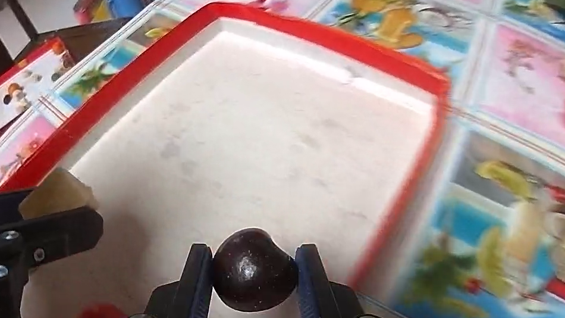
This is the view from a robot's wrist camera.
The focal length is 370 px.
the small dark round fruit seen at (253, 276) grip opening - 1.0 inches
